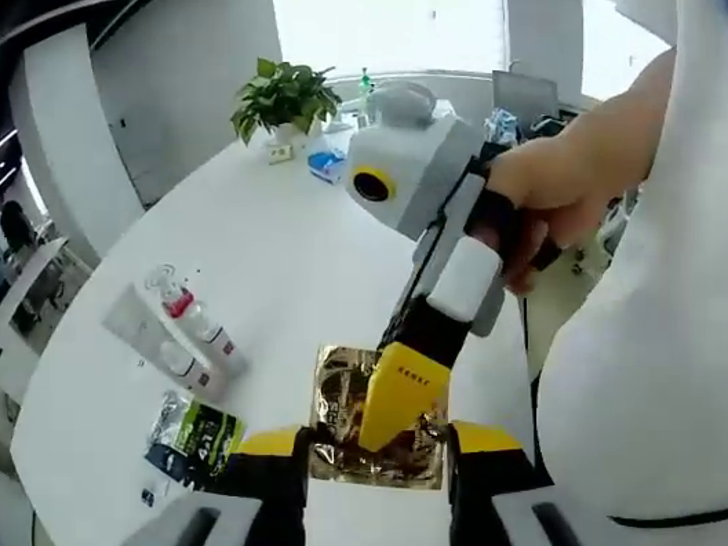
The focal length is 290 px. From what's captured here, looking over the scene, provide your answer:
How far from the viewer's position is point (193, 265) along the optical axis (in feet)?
1.819

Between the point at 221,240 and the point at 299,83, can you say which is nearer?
the point at 221,240

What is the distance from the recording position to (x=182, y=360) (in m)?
0.266

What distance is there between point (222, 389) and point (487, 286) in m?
0.346

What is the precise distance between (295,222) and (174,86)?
2.701 metres

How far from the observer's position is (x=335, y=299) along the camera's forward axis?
42.9 cm

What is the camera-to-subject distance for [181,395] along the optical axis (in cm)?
33.0

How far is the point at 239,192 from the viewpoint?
798mm

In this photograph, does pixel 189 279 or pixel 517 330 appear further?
pixel 189 279

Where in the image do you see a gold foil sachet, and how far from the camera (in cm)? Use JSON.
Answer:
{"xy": [344, 389], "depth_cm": 12.1}

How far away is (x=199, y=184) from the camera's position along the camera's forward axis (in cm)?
95.8

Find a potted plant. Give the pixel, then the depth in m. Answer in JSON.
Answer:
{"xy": [280, 94], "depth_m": 0.757}

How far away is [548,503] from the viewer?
0.045 metres

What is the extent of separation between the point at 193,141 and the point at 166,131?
0.385m

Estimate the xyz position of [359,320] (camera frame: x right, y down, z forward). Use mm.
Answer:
(-7, 65, 395)

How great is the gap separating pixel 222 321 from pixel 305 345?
0.159m

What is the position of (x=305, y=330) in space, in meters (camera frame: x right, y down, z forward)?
(-0.082, 0.079, 0.394)

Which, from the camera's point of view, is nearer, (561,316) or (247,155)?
(247,155)

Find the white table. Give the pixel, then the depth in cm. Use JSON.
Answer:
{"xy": [277, 269], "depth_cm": 49.9}

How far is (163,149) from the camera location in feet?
7.700
